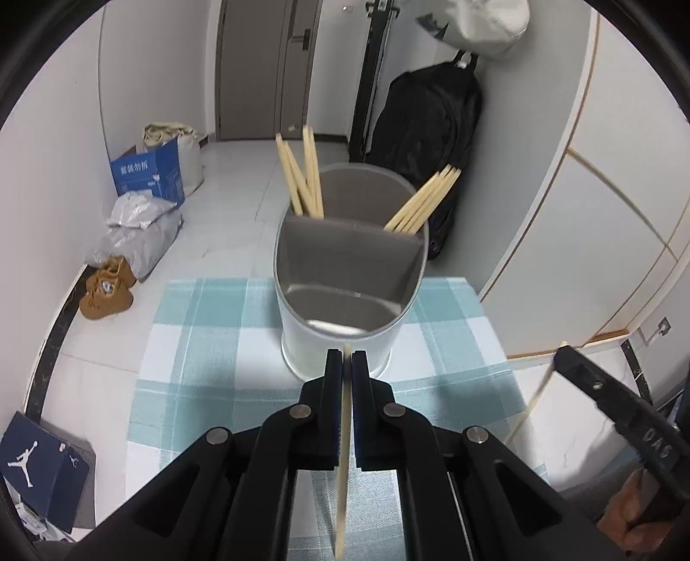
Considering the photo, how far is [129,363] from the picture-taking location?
606mm

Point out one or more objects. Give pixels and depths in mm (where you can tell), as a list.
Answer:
- holder (345, 297)
- checked cloth (194, 354): 259 mm
- chopstick (344, 453)

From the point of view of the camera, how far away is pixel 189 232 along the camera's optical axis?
1043 mm

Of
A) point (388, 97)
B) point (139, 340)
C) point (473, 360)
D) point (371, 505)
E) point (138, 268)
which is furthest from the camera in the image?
point (138, 268)

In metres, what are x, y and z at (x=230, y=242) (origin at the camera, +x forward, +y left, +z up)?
(1.033, 0.479, 0.221)

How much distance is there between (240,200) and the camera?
4.165ft

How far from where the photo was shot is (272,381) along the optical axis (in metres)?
0.257

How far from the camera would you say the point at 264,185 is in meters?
1.411

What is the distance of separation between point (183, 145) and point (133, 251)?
66.2cm

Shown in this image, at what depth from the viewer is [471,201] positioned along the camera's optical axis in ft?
1.363

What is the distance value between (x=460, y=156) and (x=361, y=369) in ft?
1.449

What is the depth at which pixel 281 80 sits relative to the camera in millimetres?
1666

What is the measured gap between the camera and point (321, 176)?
20.6 centimetres

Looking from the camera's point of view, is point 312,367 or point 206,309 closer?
point 312,367

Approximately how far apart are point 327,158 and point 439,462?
2.044m

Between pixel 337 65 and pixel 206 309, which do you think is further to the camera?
pixel 337 65

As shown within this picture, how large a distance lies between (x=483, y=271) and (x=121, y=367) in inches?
38.59

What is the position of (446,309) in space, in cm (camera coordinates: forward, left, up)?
(35.5, -14.2, -2.0)
